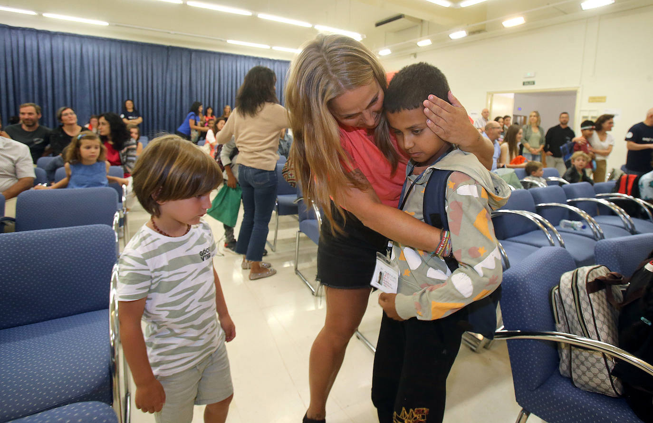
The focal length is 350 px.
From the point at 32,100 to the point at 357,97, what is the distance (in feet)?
34.3

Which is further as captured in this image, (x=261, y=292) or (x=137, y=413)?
(x=261, y=292)

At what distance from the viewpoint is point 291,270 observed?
3.06m

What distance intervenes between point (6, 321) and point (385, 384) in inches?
53.7

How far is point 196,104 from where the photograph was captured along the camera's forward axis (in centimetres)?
827

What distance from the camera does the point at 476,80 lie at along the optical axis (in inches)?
314

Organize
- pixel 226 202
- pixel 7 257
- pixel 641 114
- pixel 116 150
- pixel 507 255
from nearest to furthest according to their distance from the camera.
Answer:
pixel 7 257 → pixel 507 255 → pixel 226 202 → pixel 116 150 → pixel 641 114

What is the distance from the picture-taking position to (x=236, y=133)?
269 cm

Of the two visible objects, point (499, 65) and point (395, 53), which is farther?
point (395, 53)

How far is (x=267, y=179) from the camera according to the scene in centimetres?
265

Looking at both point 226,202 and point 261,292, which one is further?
point 226,202

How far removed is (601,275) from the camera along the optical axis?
3.69ft

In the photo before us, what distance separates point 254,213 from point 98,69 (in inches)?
335

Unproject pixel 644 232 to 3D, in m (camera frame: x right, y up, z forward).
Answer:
(2.68, -0.18, 2.94)

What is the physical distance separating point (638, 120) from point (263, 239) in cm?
661

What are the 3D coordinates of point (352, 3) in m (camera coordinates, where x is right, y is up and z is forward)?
(0.57, 4.53, 7.63)

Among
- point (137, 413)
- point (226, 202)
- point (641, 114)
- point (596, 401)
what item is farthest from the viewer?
point (641, 114)

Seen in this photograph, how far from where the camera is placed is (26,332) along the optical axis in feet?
4.15

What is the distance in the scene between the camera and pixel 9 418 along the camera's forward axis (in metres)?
0.93

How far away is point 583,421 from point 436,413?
0.46 meters

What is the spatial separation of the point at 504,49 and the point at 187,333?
842cm

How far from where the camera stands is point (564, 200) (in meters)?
3.17

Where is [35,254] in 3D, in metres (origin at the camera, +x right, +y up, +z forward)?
(-1.07, -0.16, 1.29)
